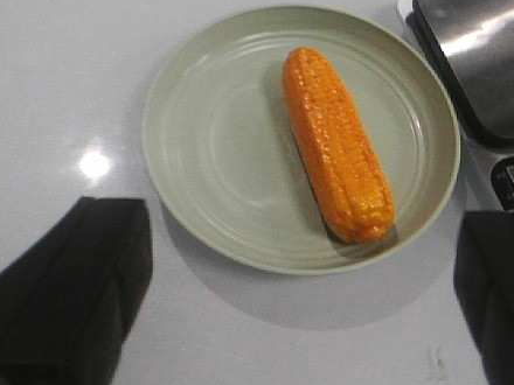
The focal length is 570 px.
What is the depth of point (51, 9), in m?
0.422
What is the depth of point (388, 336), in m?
0.323
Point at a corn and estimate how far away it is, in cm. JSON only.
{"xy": [340, 163], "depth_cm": 32.5}
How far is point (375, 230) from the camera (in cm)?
31.6
